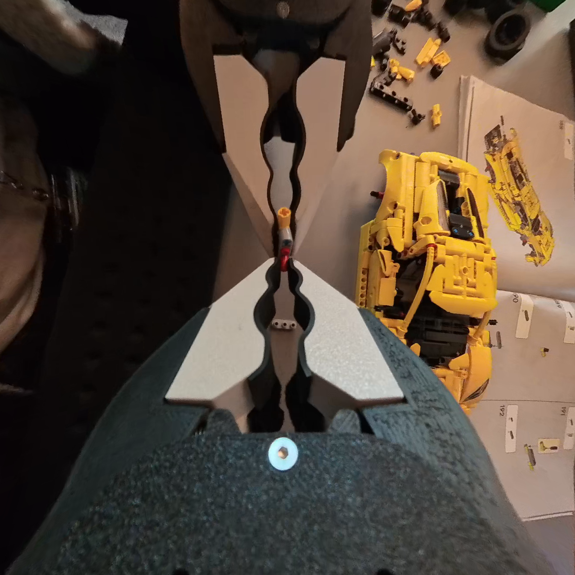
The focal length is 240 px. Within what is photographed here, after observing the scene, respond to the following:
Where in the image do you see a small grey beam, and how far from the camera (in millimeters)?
(284, 324), 226 millimeters

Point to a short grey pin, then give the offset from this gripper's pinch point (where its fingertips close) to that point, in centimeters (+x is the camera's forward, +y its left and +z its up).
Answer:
[285, 237], offset (-1.6, 0.0, 1.3)

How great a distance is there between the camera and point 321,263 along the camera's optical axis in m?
0.243

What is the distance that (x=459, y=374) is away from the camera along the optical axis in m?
0.221

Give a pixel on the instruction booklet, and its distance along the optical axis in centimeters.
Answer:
(513, 161), 31.1 centimeters

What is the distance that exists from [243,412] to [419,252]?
19.6 centimetres

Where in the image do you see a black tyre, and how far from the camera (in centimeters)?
(510, 28), 30.8 centimeters

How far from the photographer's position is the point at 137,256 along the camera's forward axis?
0.591ft

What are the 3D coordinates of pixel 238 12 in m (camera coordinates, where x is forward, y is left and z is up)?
(0.106, 0.022, 0.121)

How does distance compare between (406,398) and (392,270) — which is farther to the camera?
(392,270)

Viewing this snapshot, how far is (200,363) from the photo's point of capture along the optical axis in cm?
7.3

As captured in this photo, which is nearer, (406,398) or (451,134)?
(406,398)

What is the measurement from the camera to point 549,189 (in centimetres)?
32.2

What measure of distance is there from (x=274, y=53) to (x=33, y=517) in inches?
12.26

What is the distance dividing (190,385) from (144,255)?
0.490 feet

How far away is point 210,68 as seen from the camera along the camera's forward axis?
0.114 metres

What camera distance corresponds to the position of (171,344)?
0.079 metres

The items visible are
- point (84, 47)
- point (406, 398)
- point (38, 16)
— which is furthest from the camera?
point (84, 47)

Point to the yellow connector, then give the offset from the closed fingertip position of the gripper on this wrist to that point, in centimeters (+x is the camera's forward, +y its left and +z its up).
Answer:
(284,217), offset (-1.9, 0.1, 2.3)

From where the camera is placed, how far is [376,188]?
265 millimetres

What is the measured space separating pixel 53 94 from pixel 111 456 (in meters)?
0.286

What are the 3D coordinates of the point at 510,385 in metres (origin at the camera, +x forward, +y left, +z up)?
(0.280, -0.259, -0.114)
